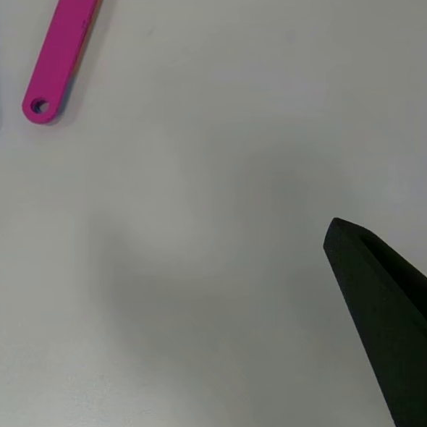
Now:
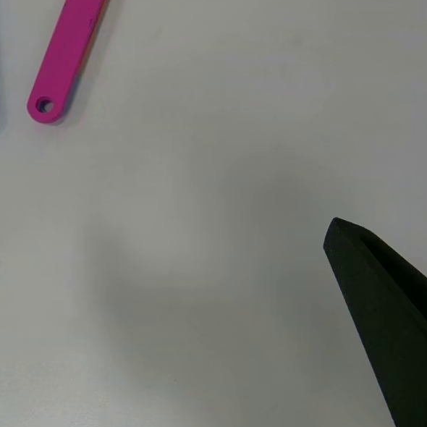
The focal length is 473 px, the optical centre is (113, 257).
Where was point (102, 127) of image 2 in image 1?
[97, 127]
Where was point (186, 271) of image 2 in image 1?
[182, 270]
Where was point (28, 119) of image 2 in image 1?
[24, 119]
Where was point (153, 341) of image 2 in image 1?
[150, 339]
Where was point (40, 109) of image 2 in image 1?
[36, 109]
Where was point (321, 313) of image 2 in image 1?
[316, 309]
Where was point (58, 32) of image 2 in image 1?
[53, 32]
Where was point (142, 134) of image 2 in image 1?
[138, 133]
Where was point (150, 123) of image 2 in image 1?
[145, 122]
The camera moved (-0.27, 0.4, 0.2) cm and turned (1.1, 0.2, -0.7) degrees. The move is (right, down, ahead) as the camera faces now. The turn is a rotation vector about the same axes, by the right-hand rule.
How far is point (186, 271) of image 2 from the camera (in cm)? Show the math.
Match in image 1: (182, 270)
Lens distortion: small
Corrected for the turn = (182, 270) rotated by (-1.1, -0.2, 0.7) degrees = (180, 280)
Disparity in y = 280 - 271 = 9 px, too small to triangulate
Depth by eye ≈ 23.3 cm
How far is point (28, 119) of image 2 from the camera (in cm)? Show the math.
Match in image 1: (24, 119)
Lens distortion: small
Corrected for the turn = (24, 119) rotated by (-1.1, -0.2, 0.7) degrees = (24, 128)
Disparity in y = 128 - 119 = 9 px, too small to triangulate
Depth by eye ≈ 26.0 cm
